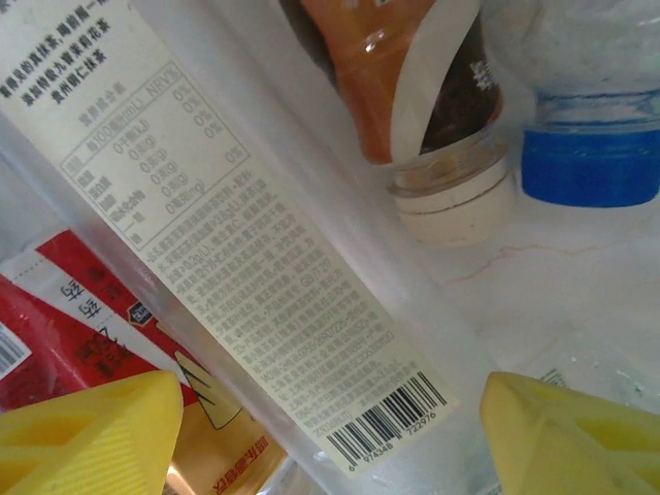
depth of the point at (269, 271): 3.3 inches
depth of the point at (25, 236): 6.1 inches
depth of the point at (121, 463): 2.7 inches
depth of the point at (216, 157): 3.1 inches
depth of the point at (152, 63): 2.9 inches
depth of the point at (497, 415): 3.5 inches
